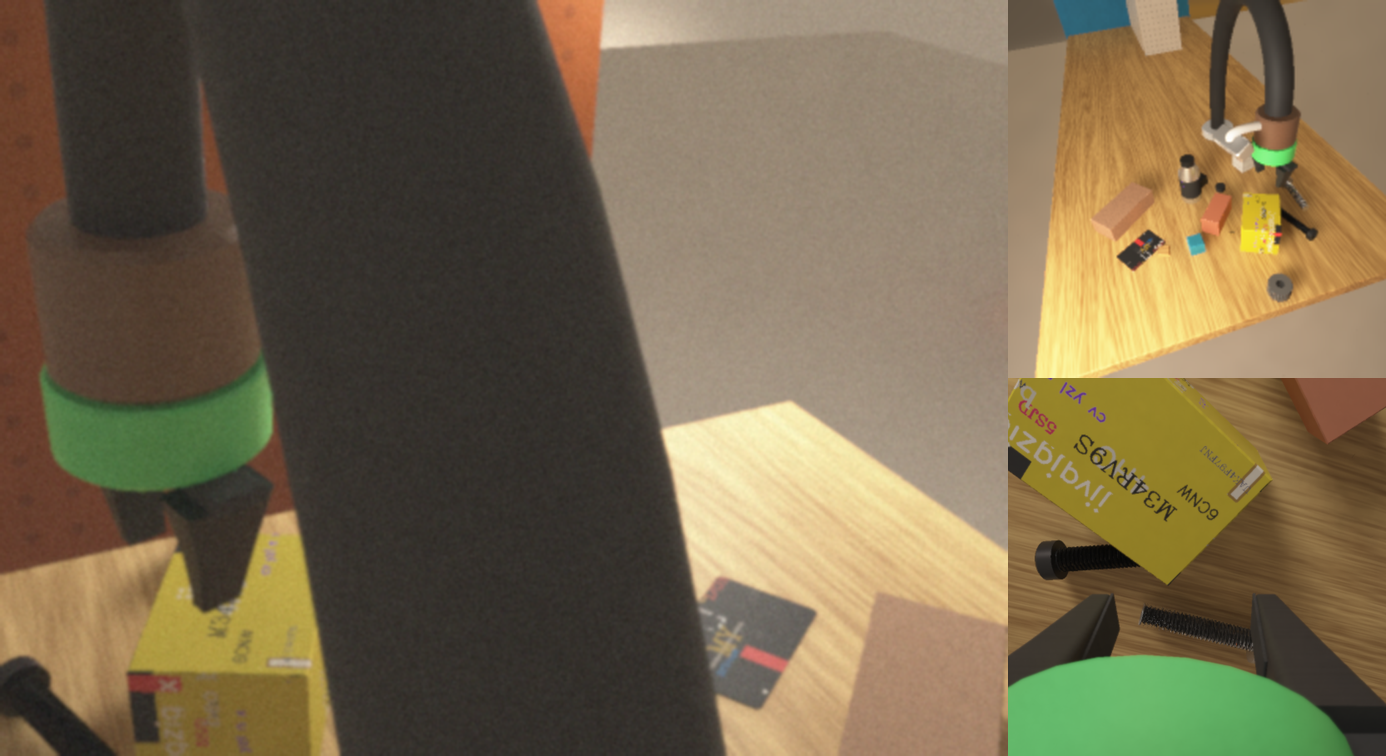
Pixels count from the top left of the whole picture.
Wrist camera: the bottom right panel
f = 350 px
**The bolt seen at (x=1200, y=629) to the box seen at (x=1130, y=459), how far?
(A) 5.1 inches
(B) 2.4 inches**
(A) 5.1 inches

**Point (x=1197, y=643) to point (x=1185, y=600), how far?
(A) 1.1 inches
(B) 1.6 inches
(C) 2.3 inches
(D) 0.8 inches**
(B) 1.6 inches

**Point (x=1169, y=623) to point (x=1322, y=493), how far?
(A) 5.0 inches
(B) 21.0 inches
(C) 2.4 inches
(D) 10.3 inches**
(A) 5.0 inches

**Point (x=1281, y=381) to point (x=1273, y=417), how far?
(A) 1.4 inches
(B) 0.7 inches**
(B) 0.7 inches

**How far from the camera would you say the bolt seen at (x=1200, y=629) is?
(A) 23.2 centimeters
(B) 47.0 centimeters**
(A) 23.2 centimeters

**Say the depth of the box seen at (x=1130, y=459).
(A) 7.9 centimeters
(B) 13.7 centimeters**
(B) 13.7 centimeters

